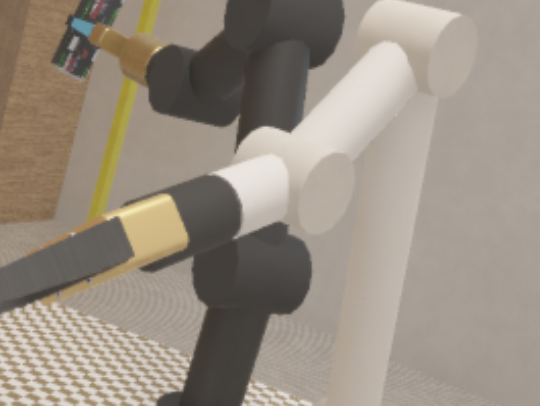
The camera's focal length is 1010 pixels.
Input: What is the Euclidean distance between point column 451, row 62 and the can at column 74, row 43? Measure in m.
Output: about 0.792 m
Input: Between point column 451, row 62 and the can at column 74, row 43, what's closest to the camera?
Output: point column 451, row 62
Input: Need the closer of point column 282, row 237 and point column 145, row 247 to the camera.
Output: point column 145, row 247
Input: What's the range from the camera to point column 386, row 15? Measure in m.
Output: about 0.710 m
Input: Of point column 272, row 43 and point column 365, row 251, which one is farther from the camera?
Output: point column 272, row 43
Input: how far away is point column 267, row 404 from the camera in this shot
Measure in m.
Output: about 1.204 m
